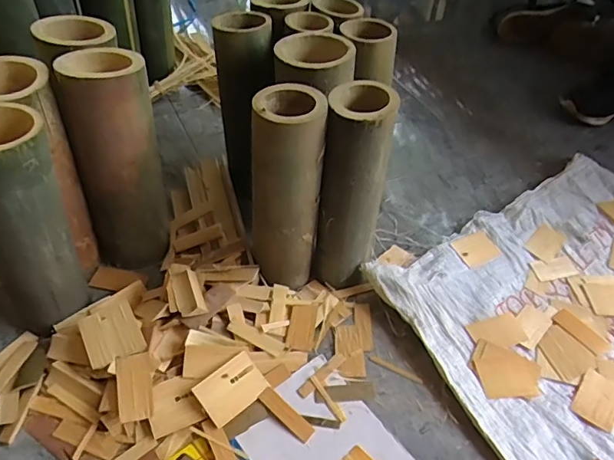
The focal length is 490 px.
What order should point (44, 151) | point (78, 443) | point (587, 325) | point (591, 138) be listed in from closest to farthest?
point (44, 151) → point (78, 443) → point (587, 325) → point (591, 138)

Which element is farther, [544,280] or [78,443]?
[544,280]

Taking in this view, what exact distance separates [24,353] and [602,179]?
0.966 m

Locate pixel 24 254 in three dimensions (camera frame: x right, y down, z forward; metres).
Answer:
(-0.294, 0.026, 0.521)

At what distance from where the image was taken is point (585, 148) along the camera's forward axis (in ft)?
3.335

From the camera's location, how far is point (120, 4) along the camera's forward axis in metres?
0.873

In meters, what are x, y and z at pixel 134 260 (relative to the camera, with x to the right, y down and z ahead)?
(-0.244, 0.043, 0.705)

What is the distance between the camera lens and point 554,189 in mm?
883

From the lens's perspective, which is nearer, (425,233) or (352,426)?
(352,426)

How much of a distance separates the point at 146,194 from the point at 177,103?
45.4 cm

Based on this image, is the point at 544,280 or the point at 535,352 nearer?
the point at 535,352

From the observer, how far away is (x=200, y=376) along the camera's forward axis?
1.820 ft

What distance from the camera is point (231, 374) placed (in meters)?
0.558

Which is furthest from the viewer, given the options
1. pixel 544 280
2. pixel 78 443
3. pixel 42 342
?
pixel 544 280

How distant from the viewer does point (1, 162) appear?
44.6 centimetres

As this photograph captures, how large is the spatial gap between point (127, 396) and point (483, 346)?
1.435 ft

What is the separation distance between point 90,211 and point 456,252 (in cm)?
52.4

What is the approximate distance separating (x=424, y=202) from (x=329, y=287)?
0.266 m

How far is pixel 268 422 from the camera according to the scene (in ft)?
1.797

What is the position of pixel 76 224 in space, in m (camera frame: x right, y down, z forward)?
(-0.294, -0.007, 0.639)

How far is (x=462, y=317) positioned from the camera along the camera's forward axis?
0.667 meters

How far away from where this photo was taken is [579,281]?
28.79 inches

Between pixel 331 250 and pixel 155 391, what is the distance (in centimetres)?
26.9
